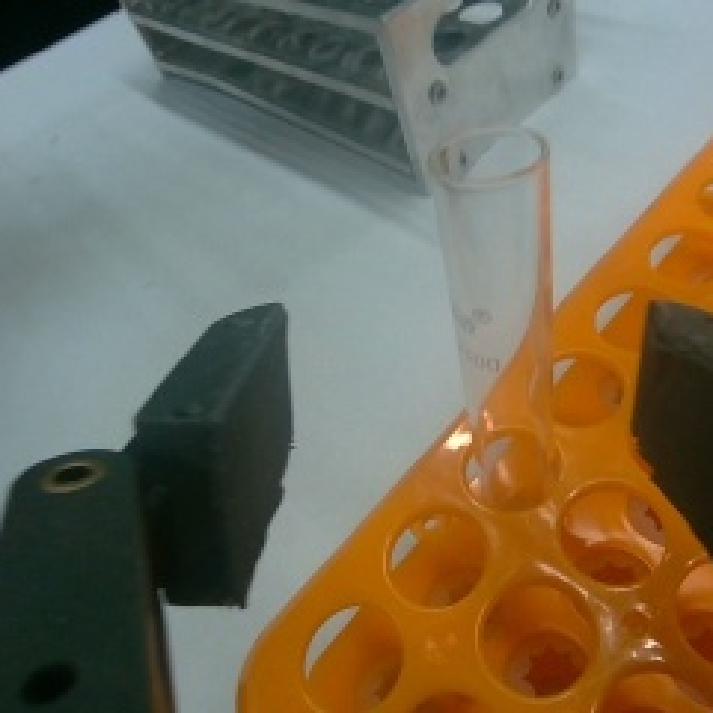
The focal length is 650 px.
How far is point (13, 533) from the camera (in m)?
0.061
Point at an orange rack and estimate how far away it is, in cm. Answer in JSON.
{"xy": [482, 607], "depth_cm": 11.0}
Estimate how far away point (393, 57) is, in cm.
22.2
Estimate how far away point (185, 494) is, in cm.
7.1
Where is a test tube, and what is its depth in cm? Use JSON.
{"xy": [509, 331], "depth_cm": 9.7}
